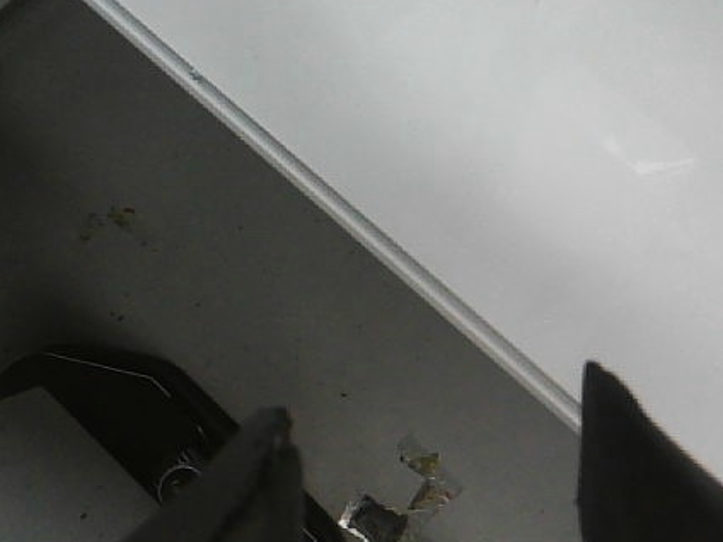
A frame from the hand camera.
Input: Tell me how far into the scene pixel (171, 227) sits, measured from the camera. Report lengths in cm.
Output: 120.8 centimetres from the camera.
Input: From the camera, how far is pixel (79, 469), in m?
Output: Somewhere near 0.865 metres.
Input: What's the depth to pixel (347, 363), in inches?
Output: Depth: 45.3 inches.
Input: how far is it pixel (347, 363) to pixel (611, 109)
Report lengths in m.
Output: Roughly 0.854 metres in a straight line.
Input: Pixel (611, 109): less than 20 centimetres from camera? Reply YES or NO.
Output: NO
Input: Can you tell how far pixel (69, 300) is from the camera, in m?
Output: Somewhere near 1.195 metres.
